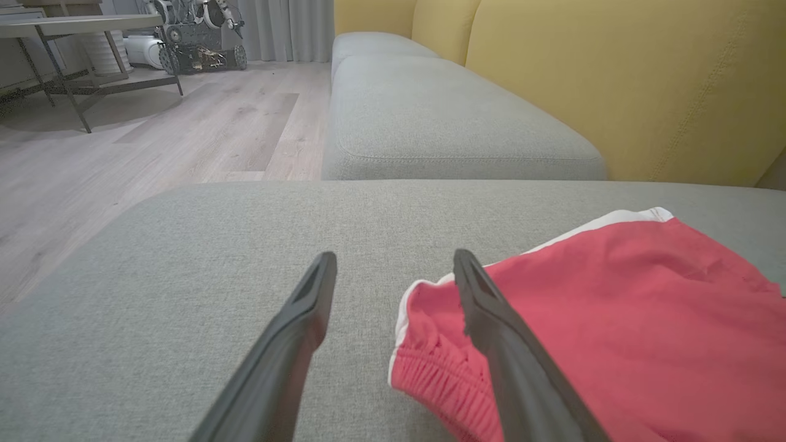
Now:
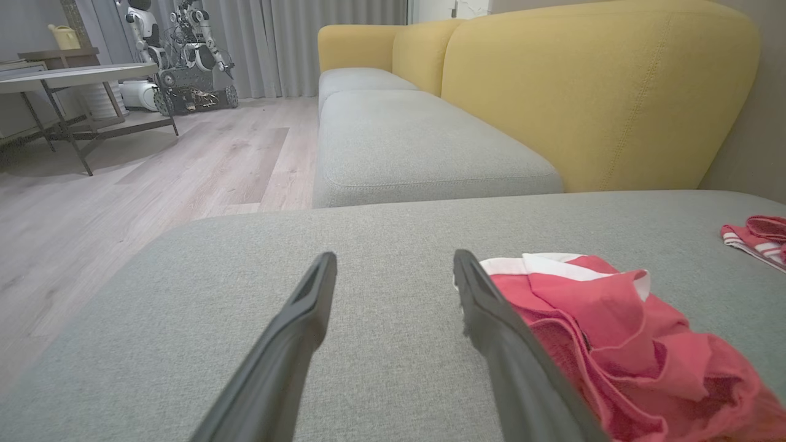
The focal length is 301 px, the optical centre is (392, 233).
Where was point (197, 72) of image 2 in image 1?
[205, 29]
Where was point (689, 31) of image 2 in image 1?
out of view
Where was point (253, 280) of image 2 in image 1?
[244, 268]
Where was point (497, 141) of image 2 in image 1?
[534, 116]
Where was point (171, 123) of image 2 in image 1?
[175, 81]
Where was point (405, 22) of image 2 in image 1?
out of view
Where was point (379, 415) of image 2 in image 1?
out of view
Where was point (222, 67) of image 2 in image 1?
[231, 25]
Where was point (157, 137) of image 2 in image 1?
[160, 96]
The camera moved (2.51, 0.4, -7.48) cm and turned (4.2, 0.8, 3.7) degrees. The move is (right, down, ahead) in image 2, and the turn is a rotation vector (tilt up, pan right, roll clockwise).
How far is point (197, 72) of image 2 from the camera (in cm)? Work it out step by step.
In image 1: (205, 29)
Lens distortion: too large to triangulate
Depth by eye: about 265.3 cm
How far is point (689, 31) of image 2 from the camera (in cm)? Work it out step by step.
In image 1: out of view, so can't triangulate
Depth by eye: about 49.4 cm
